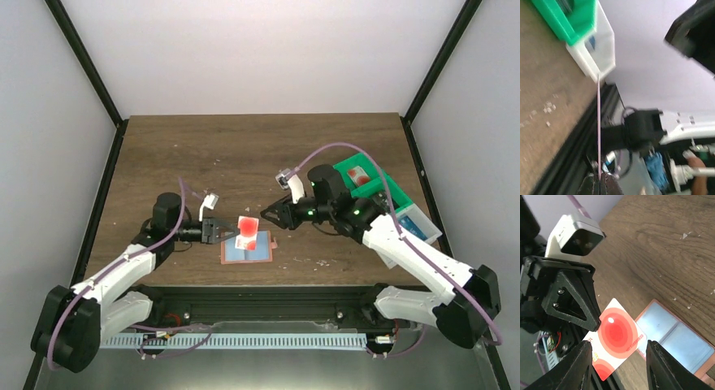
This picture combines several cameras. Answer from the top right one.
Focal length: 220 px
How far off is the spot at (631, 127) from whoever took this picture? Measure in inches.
About 18.4 in.

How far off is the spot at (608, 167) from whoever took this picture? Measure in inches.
About 20.7 in.

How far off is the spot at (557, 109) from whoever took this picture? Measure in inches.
About 15.5 in.

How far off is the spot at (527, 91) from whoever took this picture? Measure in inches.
About 12.8 in.

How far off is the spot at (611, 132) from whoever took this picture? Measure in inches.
About 19.6 in.

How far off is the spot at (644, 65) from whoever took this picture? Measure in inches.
About 29.7 in.

